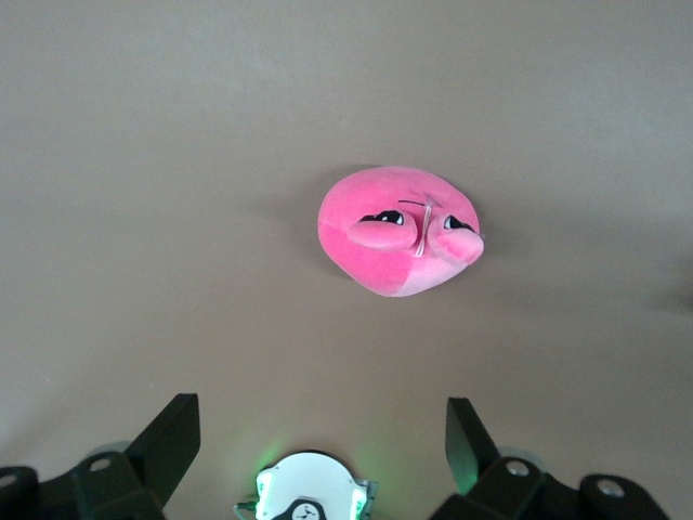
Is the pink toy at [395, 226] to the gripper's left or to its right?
Should be right.
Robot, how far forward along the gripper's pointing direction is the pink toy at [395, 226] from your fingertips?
20.9 cm in the pointing direction.
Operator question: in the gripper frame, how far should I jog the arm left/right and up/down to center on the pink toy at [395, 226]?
You'd move 5.0 cm right and 7.7 cm up.
